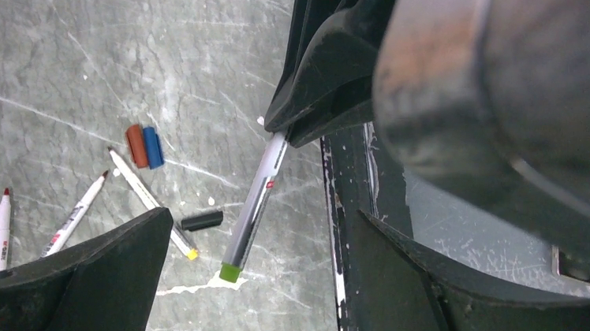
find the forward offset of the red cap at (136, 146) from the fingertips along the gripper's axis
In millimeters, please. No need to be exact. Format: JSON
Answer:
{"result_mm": 142}
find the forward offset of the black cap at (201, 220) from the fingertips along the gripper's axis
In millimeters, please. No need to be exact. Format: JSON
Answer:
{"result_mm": 95}
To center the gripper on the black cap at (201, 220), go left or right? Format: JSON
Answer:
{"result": "left"}
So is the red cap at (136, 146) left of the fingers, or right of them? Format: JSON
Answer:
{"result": "left"}
